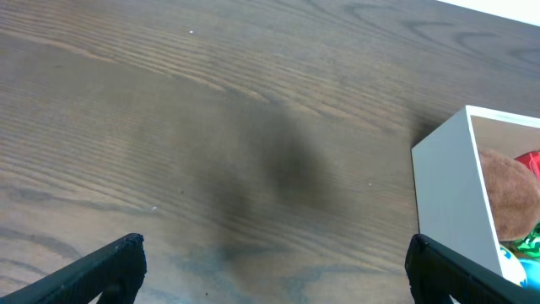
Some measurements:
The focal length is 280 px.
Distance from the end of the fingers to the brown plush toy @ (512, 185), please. From the end effector fingertips to the brown plush toy @ (512, 185) it is 0.294 m.
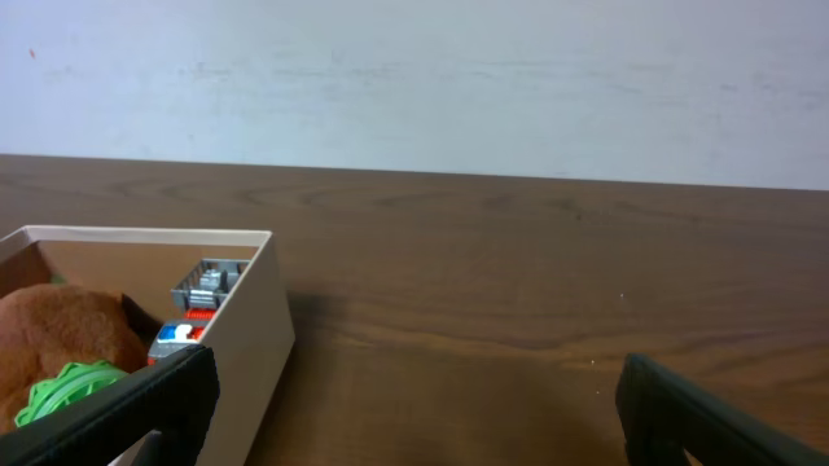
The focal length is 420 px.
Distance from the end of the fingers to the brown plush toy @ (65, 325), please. From the end effector fingertips to the brown plush toy @ (65, 325) it is 0.244 m.
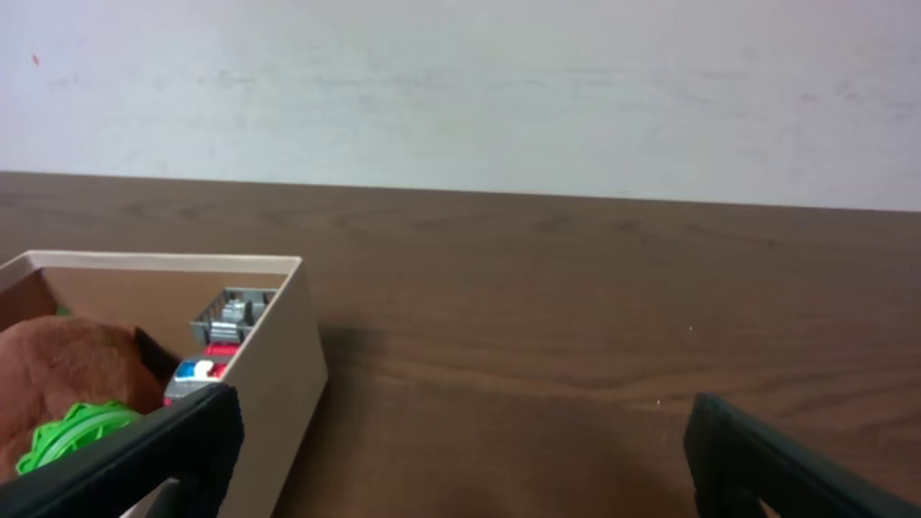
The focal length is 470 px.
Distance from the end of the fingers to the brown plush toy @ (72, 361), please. From the end effector fingertips to the brown plush toy @ (72, 361) it is 0.244 m.
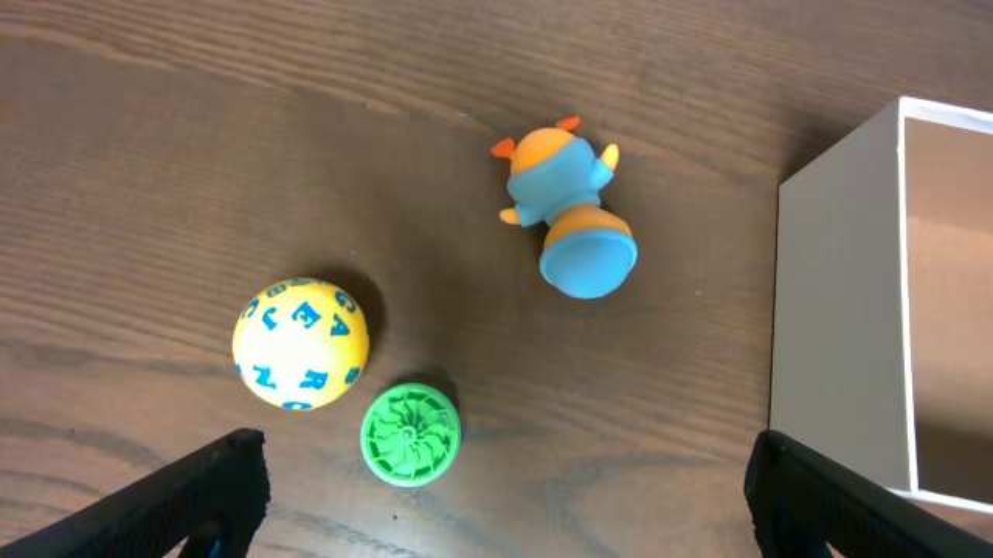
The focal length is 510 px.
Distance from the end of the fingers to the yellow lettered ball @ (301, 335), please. From the end effector fingertips to the yellow lettered ball @ (301, 335) it is 0.165 m.
